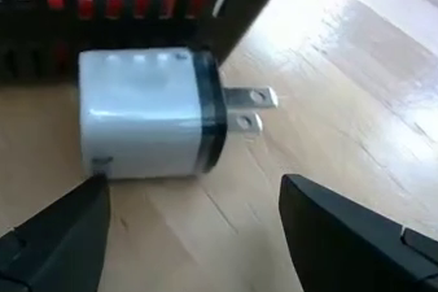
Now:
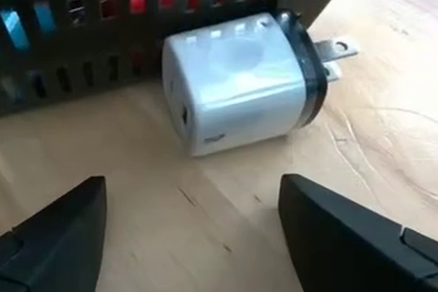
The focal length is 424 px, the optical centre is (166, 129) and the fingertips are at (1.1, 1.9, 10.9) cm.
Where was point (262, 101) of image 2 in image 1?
[154, 130]
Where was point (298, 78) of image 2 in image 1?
[196, 115]
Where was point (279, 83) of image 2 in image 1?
[176, 116]
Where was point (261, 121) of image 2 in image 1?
[152, 152]
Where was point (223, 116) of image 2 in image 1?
[111, 136]
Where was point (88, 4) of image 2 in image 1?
out of view
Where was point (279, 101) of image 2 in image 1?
[172, 134]
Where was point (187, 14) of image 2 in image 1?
[106, 20]
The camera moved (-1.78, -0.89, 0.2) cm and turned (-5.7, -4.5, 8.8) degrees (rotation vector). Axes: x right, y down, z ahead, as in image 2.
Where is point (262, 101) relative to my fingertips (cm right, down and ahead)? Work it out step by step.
Same point in image 1: (154, 130)
Lens distortion: small
Without the rotation = (154, 130) rotated by (5.7, 4.5, -8.8) degrees = (184, 87)
Parallax in x = 184 - 262 = -78 px
Pixels from centre = 184 - 166 = 18 px
Depth = (focal length · move right - pixels from centre · move ahead) / parallax = (424 · (-1.78) - 18 · 0.2) / (-78) = (-754.72 - 3.6) / (-78) = -758.32 / (-78) = 9.7 cm
Right of the camera = (x - centre x) · depth / focal length = (262 - 166) · 9.7 / 424 = 2.2 cm
Down from the camera = (y - centre y) · depth / focal length = (101 - 129) · 9.7 / 424 = -0.6 cm
From the fingertips = (right, down, depth) - fingertips = (2.2, -0.6, 9.7) - (1.1, 1.9, 10.9) = (1.1, -2.5, -1.2) cm
Between the fingers? no
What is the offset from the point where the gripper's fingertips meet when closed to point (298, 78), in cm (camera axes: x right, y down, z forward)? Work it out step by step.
Same point in image 1: (196, 115)
Lens distortion: small
Without the rotation = (196, 115) rotated by (5.7, 4.5, -8.8) degrees = (224, 65)
Parallax in x = 224 - 298 = -74 px
Pixels from centre = 224 - 166 = 58 px
Depth = (focal length · move right - pixels from centre · move ahead) / parallax = (424 · (-1.78) - 58 · 0.2) / (-74) = (-754.72 - 11.6) / (-74) = -766.32 / (-74) = 10.4 cm
Right of the camera = (x - centre x) · depth / focal length = (298 - 166) · 10.4 / 424 = 3.2 cm
Down from the camera = (y - centre y) · depth / focal length = (78 - 129) · 10.4 / 424 = -1.3 cm
From the fingertips = (right, down, depth) - fingertips = (3.2, -1.3, 10.4) - (1.1, 1.9, 10.9) = (2.1, -3.2, -0.5) cm
Between the fingers? no
